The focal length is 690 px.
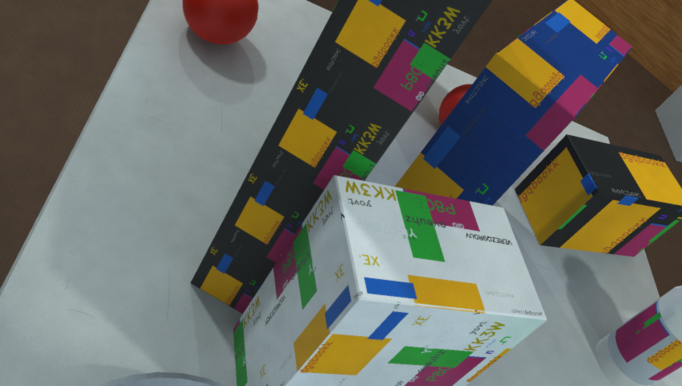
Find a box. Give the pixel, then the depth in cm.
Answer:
(517, 107), 41.7 cm

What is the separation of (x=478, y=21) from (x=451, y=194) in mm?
1991

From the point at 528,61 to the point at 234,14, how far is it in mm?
258

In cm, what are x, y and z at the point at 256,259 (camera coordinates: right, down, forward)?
(-5.0, 3.9, 40.0)

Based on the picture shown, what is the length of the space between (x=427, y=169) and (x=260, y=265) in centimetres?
14.0

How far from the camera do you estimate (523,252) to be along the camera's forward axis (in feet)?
1.979

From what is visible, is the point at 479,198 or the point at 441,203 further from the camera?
the point at 479,198

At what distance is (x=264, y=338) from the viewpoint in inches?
14.71

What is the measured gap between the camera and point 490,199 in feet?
1.491

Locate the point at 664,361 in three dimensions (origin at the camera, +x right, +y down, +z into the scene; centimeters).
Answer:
(24.3, 12.6, 51.3)

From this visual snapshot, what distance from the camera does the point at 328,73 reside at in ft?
1.017

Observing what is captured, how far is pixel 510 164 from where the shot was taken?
0.436m

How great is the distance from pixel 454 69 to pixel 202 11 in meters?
0.312

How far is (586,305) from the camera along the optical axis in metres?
0.595

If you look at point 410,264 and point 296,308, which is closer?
point 410,264

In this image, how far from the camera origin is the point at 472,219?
0.350 metres

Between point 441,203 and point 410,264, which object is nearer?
point 410,264

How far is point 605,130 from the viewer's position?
222.3cm
